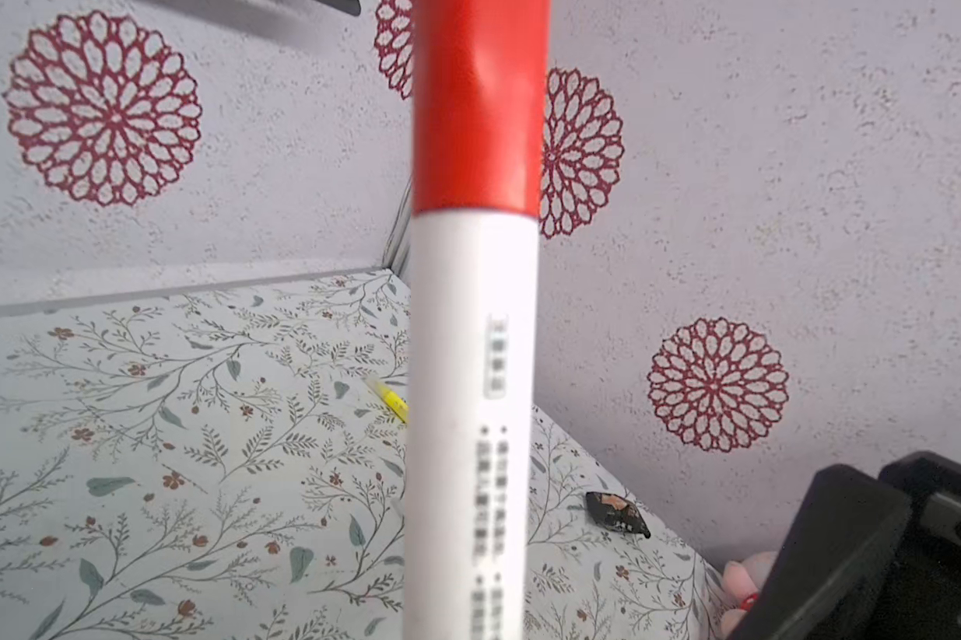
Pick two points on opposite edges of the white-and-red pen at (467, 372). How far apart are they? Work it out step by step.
Real span ≈ 1.4 cm
Endpoints: (411, 371), (532, 375)
Span in pixels = √((532 - 411)² + (375 - 371)²) = 121 px
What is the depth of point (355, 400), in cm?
61.5
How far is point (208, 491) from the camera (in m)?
0.45
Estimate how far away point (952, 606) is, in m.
0.13
